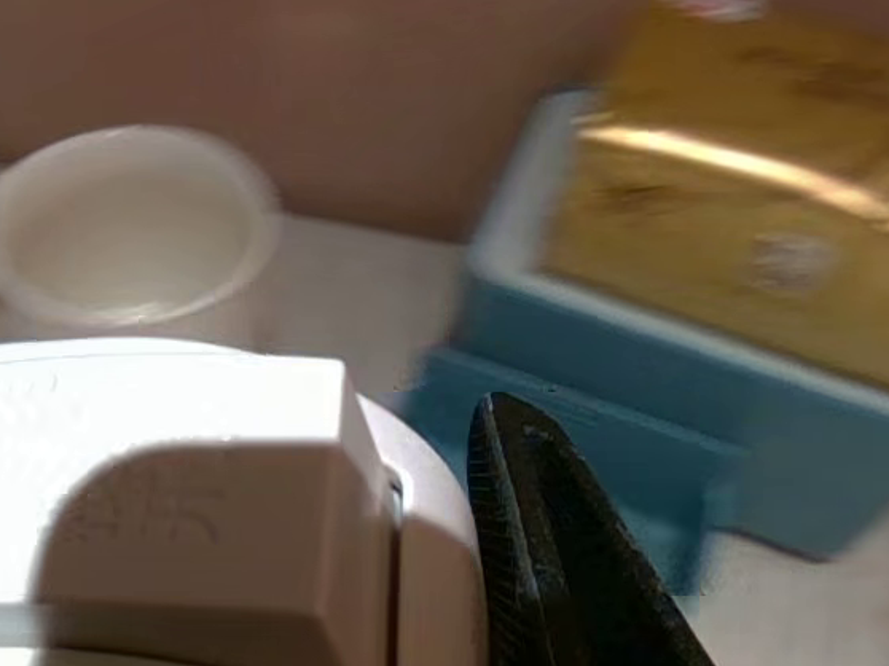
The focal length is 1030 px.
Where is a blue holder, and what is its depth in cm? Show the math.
Position in the image: (704, 423)
Edges: (471, 242), (859, 532)
Size in pixels = √((859 - 471)² + (532 - 242)²) = 484 px
Physical size ≈ 17.1 cm
Depth = focal length · physical size / size in pixels = 1030 · 17.1 / 484 = 36.4 cm
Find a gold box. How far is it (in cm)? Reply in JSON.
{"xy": [810, 184], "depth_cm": 27.8}
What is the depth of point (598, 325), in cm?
32.9
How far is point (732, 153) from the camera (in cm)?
28.3
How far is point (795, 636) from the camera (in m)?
0.37
